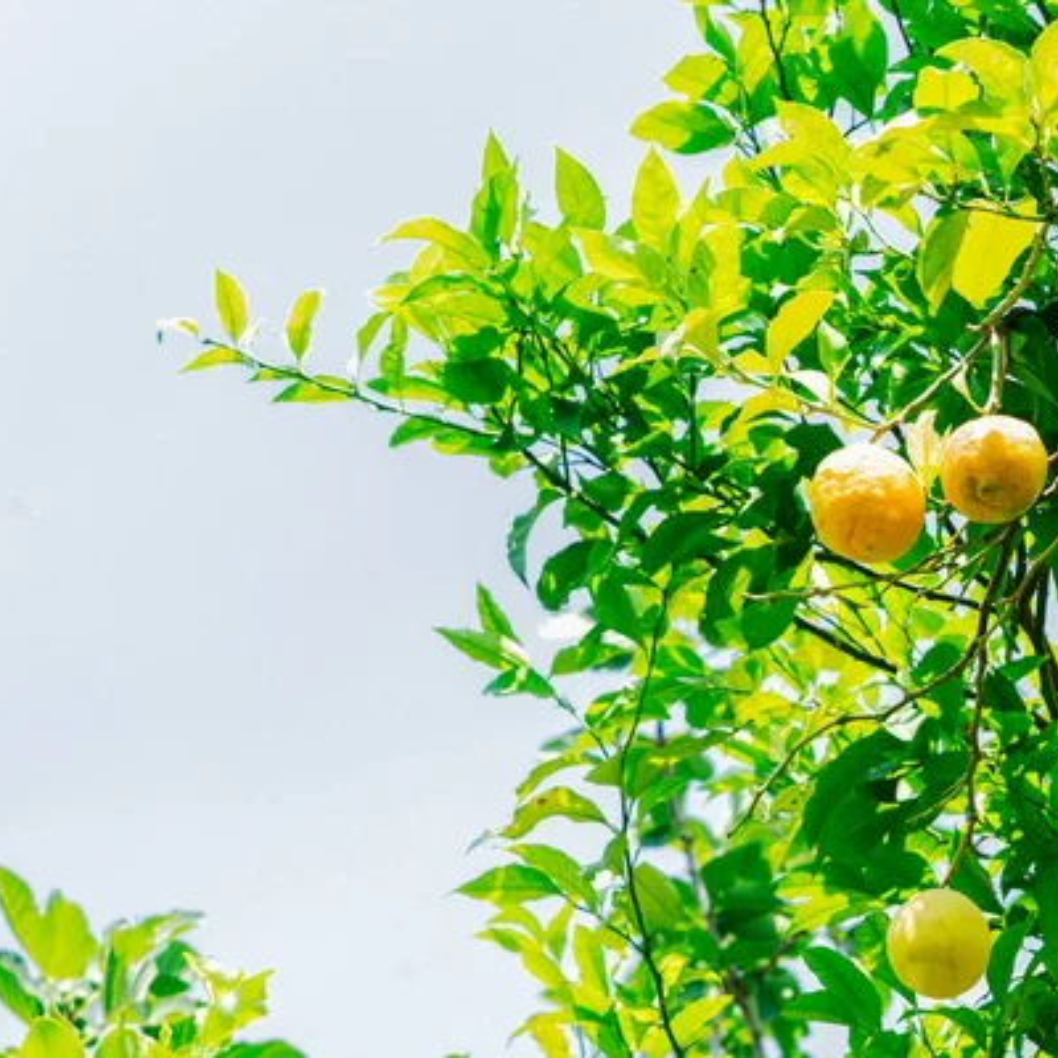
Is the green leaf near (495, 199) more than 0.053 metres wide, edge to edge? (yes/no)
no
